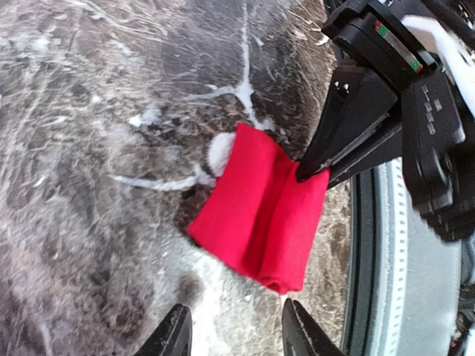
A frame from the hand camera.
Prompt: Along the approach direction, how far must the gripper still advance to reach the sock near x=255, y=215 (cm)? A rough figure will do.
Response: Roughly 6 centimeters ahead of the tips.

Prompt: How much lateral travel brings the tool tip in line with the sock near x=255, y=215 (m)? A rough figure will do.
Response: About 0.01 meters right, I think.

